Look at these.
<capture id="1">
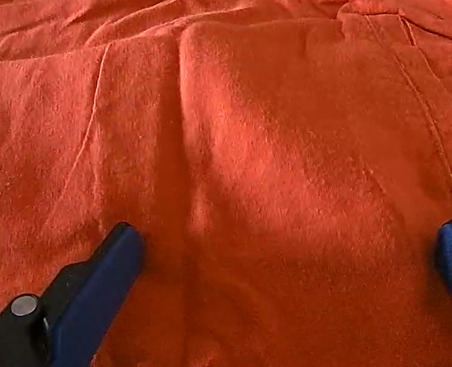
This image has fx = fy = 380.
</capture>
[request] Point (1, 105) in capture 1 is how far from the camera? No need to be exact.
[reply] Point (1, 105) in capture 1 sits about 155 mm away.
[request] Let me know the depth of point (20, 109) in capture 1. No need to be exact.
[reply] Somewhere near 152 mm.
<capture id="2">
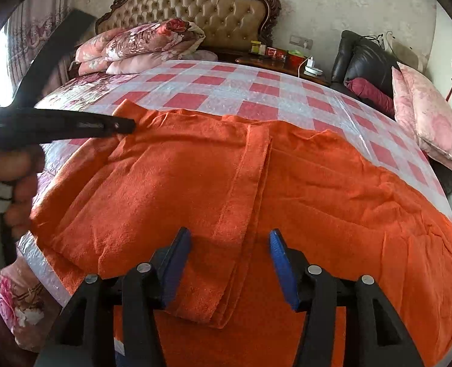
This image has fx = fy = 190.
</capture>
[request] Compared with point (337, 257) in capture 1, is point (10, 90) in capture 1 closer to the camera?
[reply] no
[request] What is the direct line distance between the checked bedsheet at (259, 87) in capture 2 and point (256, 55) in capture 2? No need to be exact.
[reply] Somewhere around 1042 mm.
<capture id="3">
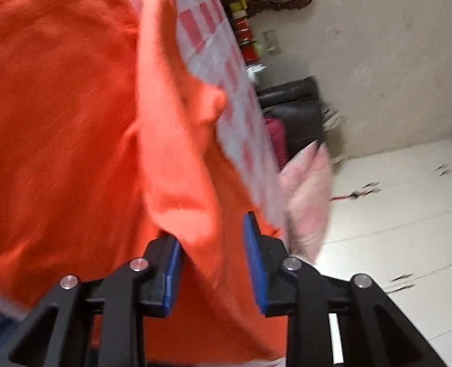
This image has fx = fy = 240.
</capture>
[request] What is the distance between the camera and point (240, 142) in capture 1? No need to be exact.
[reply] Looks like 125 mm.
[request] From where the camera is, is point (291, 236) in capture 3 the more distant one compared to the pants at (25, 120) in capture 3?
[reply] yes
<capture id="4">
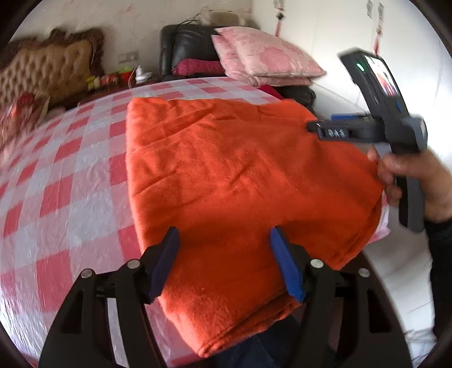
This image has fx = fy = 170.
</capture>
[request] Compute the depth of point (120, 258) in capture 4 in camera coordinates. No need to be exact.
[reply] About 108 mm.
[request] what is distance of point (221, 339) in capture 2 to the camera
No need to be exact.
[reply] 82 mm or so.
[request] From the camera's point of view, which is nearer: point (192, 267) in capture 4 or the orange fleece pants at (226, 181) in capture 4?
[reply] Point (192, 267) in capture 4 is closer to the camera.
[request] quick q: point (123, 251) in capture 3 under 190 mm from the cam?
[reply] yes
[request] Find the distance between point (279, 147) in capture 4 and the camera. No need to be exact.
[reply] 177 mm, roughly.
